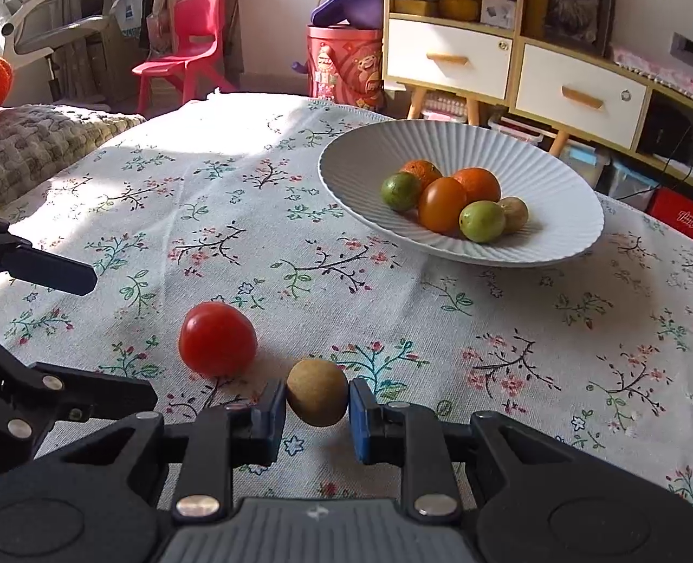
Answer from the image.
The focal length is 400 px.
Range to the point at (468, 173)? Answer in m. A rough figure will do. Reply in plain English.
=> From where the picture was taken, the point at (468, 173) is about 0.27m away.
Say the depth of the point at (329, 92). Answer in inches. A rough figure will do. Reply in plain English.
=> The range from the camera to the point at (329, 92) is 47in.
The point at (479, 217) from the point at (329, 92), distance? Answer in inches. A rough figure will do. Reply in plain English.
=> Going straight from the point at (479, 217) to the point at (329, 92) covers 45in.
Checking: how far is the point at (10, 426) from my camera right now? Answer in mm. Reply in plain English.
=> The distance from the camera to the point at (10, 426) is 68mm.
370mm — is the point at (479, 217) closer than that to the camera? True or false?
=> True
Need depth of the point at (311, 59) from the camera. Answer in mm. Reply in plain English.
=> The estimated depth of the point at (311, 59) from the camera is 1172mm.
